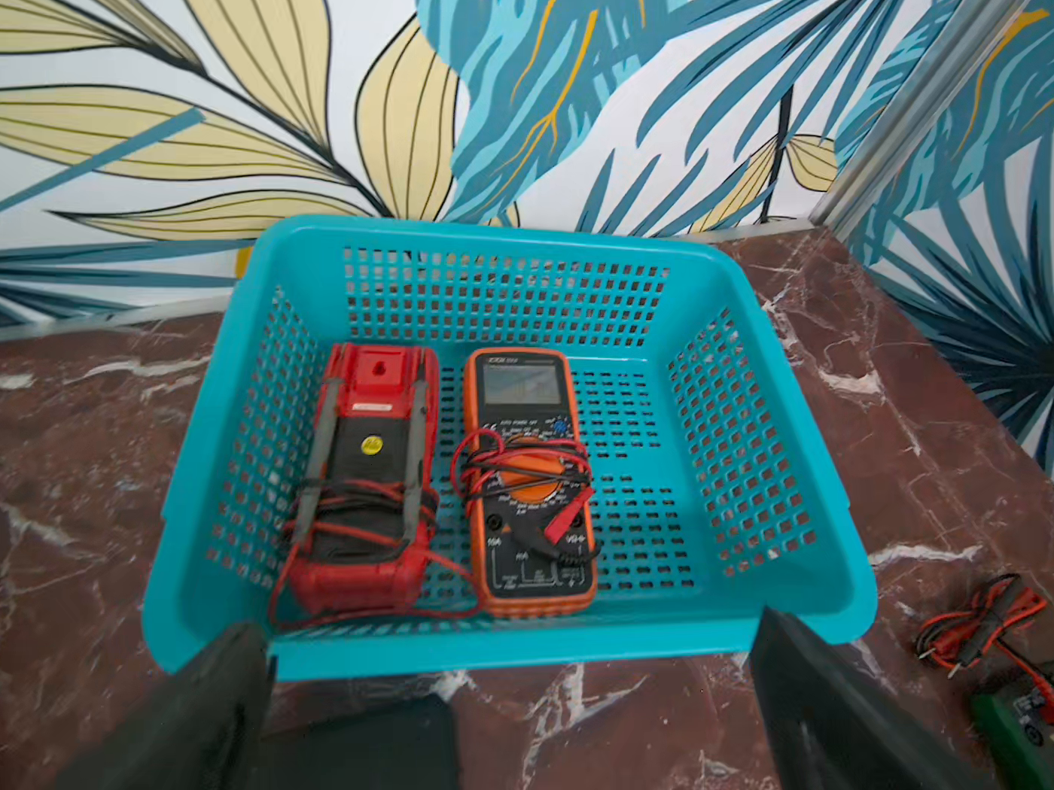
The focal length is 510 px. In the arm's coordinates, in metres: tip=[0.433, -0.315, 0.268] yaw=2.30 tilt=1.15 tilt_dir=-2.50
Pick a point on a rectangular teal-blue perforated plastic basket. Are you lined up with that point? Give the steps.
Rectangular teal-blue perforated plastic basket: at (499, 655)
Going straight down, the gripper lands at: (435, 728)
Error right in the picture ≈ 0.021 m
Error up in the picture ≈ 0.021 m
Picture right, in the arm's axes = (cos(yaw), sin(yaw)) = (cos(2.30), sin(2.30)) = (-0.666, 0.746)
Picture up, in the arm's axes = (-sin(yaw), cos(yaw)) = (-0.746, -0.666)
Move = error right × picture right + error up × picture up = 0.021 × (-0.666, 0.746) + 0.021 × (-0.746, -0.666) = (-0.030, 0.002) m
Goal = tip + move = (0.433, -0.315) + (-0.030, 0.002) = (0.403, -0.313) m
Length of the move = √((-0.030)² + 0.002²) = 0.030 m
Lined up (within 0.02 m)? 0.030 ≥ 0.02, so no
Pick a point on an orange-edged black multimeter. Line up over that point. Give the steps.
Orange-edged black multimeter: at (529, 478)
Going straight down, the gripper lands at: (435, 728)
Error right in the picture ≈ 0.048 m
Error up in the picture ≈ 0.125 m
Picture right, in the arm's axes = (cos(yaw), sin(yaw)) = (cos(2.30), sin(2.30)) = (-0.666, 0.746)
Picture up, in the arm's axes = (-sin(yaw), cos(yaw)) = (-0.746, -0.666)
Move = error right × picture right + error up × picture up = 0.048 × (-0.666, 0.746) + 0.125 × (-0.746, -0.666) = (-0.125, -0.047) m
Goal = tip + move = (0.433, -0.315) + (-0.125, -0.047) = (0.308, -0.362) m
Length of the move = √((-0.125)² + (-0.047)²) = 0.134 m
Already lined up (within 0.02 m)? 0.134 ≥ 0.02, so no
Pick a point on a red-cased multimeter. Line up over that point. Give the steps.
Red-cased multimeter: at (369, 478)
Going straight down, the gripper lands at: (435, 728)
Error right in the picture ≈ -0.051 m
Error up in the picture ≈ 0.114 m
Picture right, in the arm's axes = (cos(yaw), sin(yaw)) = (cos(2.30), sin(2.30)) = (-0.666, 0.746)
Picture up, in the arm's axes = (-sin(yaw), cos(yaw)) = (-0.746, -0.666)
Move = error right × picture right + error up × picture up = -0.051 × (-0.666, 0.746) + 0.114 × (-0.746, -0.666) = (-0.051, -0.114) m
Goal = tip + move = (0.433, -0.315) + (-0.051, -0.114) = (0.382, -0.429) m
Length of the move = √((-0.051)² + (-0.114)²) = 0.125 m
Already lined up (within 0.02 m)? 0.125 ≥ 0.02, so no
